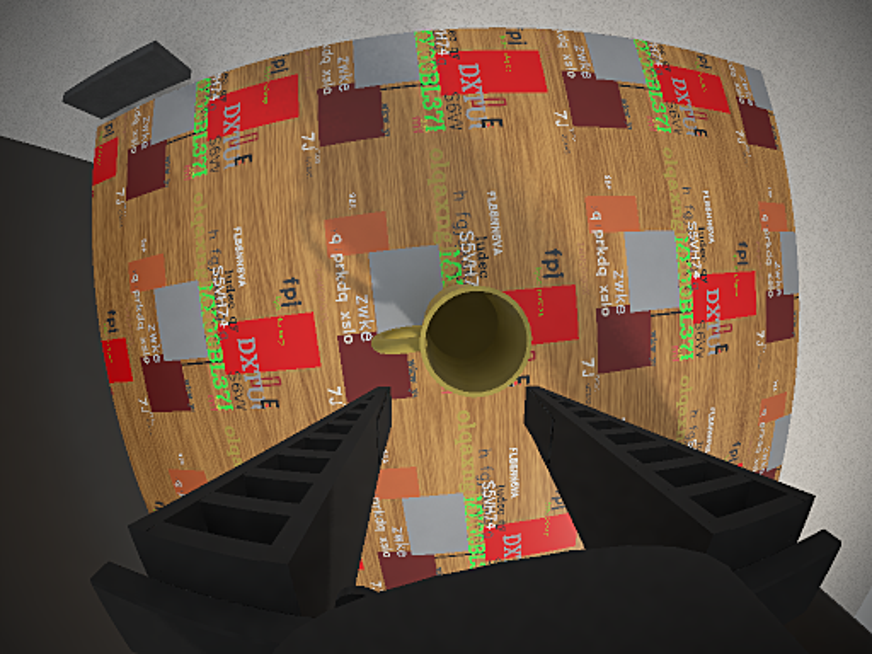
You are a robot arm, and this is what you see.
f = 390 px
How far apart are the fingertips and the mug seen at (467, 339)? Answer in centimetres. From the end effector fingertips to the mug seen at (467, 339) it is 19cm.
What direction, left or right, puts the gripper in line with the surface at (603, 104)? The surface at (603, 104) lies to the gripper's right.
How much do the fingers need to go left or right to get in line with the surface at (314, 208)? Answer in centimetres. Measured sideways from the fingers, the position of the surface at (314, 208) is 12cm to the left.
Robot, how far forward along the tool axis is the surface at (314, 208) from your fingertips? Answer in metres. Projected onto the approach axis, the distance from the fingertips to the surface at (314, 208) comes to 0.20m.
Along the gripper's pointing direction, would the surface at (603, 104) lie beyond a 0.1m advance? yes
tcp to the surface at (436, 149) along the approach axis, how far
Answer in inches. Ignoring sideways offset, the surface at (436, 149) is ahead of the fingertips along the approach axis by 8in.
